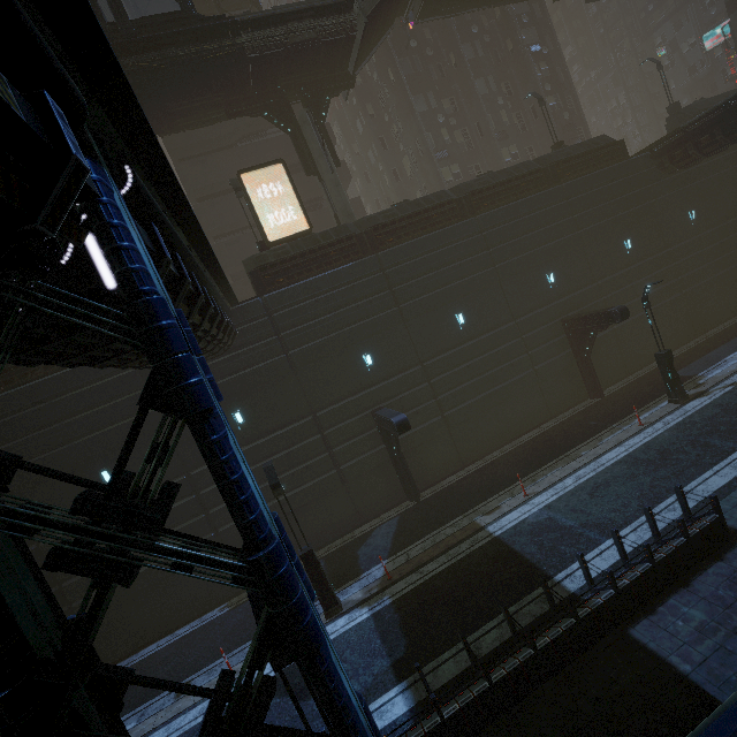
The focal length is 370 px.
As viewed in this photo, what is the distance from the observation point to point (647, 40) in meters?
52.4

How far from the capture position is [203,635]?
14.7 m

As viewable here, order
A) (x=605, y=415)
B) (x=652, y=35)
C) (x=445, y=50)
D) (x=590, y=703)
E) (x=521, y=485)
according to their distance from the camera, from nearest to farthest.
(x=590, y=703), (x=521, y=485), (x=605, y=415), (x=445, y=50), (x=652, y=35)

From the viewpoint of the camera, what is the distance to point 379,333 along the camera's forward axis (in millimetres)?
18406

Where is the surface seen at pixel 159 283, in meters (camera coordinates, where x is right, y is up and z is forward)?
(-2.50, 1.01, 4.41)

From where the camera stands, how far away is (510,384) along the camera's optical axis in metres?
20.0

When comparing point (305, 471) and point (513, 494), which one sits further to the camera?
point (305, 471)

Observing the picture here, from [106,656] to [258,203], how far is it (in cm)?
2708

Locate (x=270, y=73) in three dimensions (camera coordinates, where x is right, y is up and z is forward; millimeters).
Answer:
(-5235, 15706, 19594)

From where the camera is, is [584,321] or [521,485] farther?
[584,321]

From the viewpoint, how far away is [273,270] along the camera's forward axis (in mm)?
17422

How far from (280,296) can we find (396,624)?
13489mm

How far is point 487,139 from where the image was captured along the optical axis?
1230 inches

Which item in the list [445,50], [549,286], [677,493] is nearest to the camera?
[677,493]

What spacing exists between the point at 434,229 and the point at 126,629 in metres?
23.2

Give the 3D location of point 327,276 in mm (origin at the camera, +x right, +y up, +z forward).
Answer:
(-1952, 4371, 17594)

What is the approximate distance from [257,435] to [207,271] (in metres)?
8.36

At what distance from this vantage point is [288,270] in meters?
17.8

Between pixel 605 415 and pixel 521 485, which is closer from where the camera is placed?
pixel 521 485

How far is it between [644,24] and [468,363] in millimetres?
67289

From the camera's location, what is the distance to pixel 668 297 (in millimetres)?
22906

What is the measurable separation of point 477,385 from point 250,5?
30592 mm

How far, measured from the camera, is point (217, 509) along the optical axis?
16266 mm
